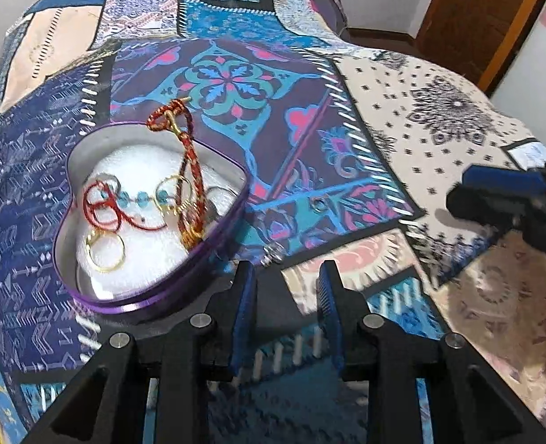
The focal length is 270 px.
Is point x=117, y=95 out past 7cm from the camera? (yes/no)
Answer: yes
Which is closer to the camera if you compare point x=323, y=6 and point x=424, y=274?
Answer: point x=424, y=274
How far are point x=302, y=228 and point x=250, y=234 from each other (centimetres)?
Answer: 3.1cm
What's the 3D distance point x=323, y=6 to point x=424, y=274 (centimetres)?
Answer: 154.0cm
